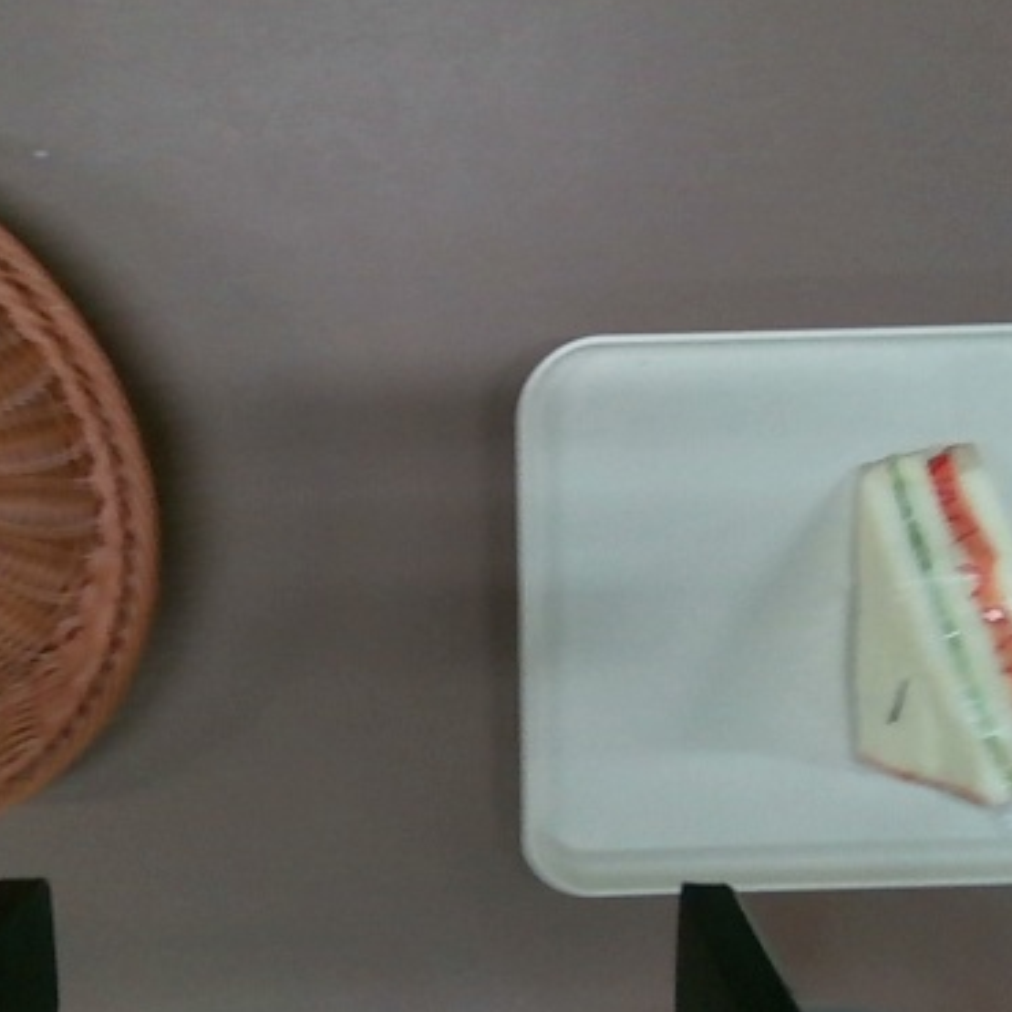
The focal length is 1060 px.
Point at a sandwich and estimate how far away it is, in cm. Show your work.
Pixel: (961, 622)
Endpoints: (897, 454), (977, 803)
Size in pixels = sqrt((977 - 897)**2 + (803 - 454)**2) = 358 px
True size ~ 14.6 cm
Depth = focal length * true size / size in pixels = 1060 * 14.6 / 358 = 43.2 cm
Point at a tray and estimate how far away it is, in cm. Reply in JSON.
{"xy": [666, 704], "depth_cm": 48.9}
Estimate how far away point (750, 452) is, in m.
0.451
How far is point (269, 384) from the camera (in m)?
0.445
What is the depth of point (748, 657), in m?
0.481
